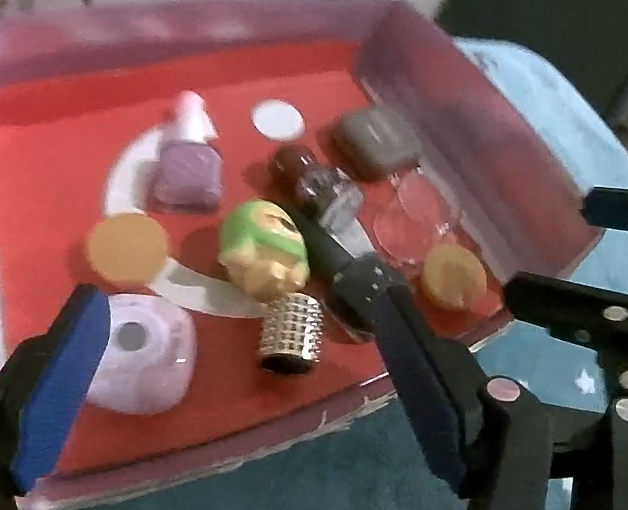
how far away is the dark table located at x=550, y=4 from the camera in this shot
About 40.4 inches.
What's the depth to the purple polish bottle located at x=188, y=173?
About 9.0 inches.
What is the distance between the camera and the surface at x=362, y=444?
About 7.9 inches.
What is the true 3D distance from the dark table located at x=550, y=4 to the studded silver cylinder located at x=291, y=334?
About 49.5 inches.
How far would I have to move to get from the surface at x=62, y=5 to the orange ball located at x=455, y=276 in a straight line?
About 45.6 inches.
How far away does the orange disc located at x=126, y=247 sit from the point where this was shot?
About 7.9 inches.
Depth order question: does the surface at x=395, y=345 come after the orange ball located at x=455, y=276 going away from the camera? (yes/no)
No.
